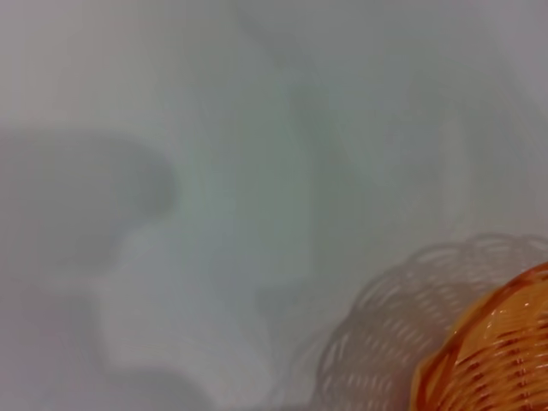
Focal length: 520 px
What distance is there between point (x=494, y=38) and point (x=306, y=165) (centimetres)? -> 13.0
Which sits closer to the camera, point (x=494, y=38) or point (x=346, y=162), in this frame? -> point (x=346, y=162)
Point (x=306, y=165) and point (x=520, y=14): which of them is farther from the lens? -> point (x=520, y=14)
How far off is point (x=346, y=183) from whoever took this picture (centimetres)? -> 23.0
